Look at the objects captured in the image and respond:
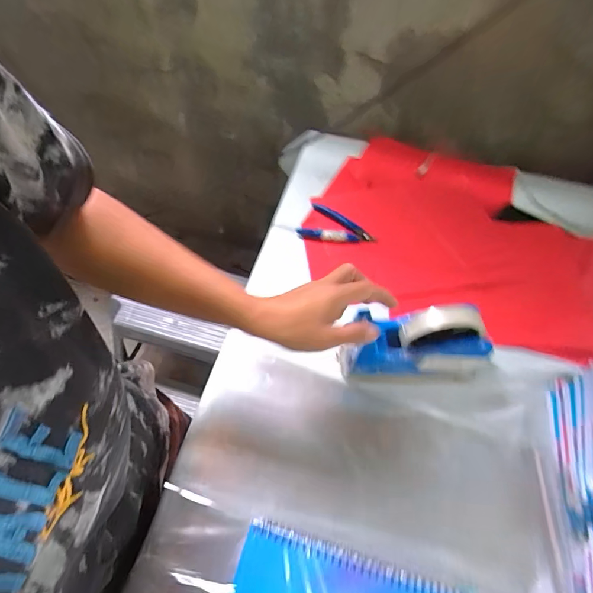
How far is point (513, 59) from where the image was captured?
2.071 ft

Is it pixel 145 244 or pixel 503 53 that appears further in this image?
pixel 503 53

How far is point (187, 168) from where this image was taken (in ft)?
3.63

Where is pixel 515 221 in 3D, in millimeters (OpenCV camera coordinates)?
(354, -122, 628)

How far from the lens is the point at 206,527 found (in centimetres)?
36.9

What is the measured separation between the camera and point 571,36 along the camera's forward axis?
600 mm

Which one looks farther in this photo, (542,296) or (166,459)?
(542,296)

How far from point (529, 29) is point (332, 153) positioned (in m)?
0.33

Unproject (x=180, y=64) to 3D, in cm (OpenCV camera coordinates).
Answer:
(-26.7, -53.1, 85.4)

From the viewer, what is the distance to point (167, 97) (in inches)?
36.65

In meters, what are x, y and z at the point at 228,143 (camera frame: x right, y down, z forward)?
(-0.183, -0.406, 0.996)

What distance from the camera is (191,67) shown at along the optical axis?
84.9cm

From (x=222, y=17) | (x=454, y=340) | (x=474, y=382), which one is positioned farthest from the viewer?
(x=222, y=17)

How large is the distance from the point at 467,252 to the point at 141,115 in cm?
88.3

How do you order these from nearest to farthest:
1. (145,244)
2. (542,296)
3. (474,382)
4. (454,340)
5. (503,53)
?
(145,244) → (454,340) → (474,382) → (542,296) → (503,53)

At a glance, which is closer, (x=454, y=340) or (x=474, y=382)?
(x=454, y=340)

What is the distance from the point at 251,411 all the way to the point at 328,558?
167 millimetres

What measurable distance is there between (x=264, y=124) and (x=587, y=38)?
0.62 metres

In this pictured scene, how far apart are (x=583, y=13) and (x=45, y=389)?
79.9cm

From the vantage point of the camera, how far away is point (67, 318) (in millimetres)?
206

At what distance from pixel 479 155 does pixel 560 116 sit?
152 mm

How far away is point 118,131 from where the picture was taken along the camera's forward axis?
3.395 feet

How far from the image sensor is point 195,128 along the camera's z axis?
992mm
